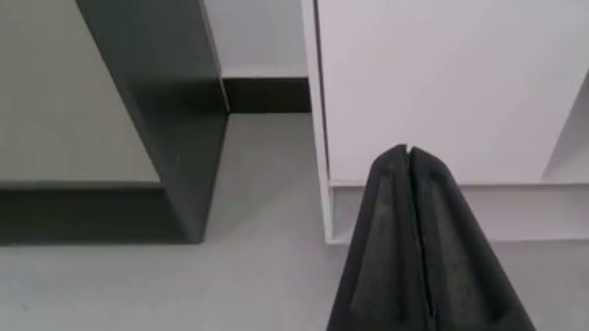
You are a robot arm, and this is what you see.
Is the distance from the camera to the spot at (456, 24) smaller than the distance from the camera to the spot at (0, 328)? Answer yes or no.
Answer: Yes
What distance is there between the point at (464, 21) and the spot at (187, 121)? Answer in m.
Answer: 0.417 meters
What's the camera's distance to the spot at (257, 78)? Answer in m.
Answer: 0.928 meters
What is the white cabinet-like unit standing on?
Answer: It is standing on a plain grey floor.
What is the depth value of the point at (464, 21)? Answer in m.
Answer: 0.469 meters
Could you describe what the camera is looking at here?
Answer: The camera looks down at a grey floor with a dark-framed piece of furniture with a greyish front panel on the left and a white cabinet-like unit on the right. Between them is a gap leading back to a pale wall with a dark strip along its base. Two black gripper fingers, held together, point up from the bottom of the view.
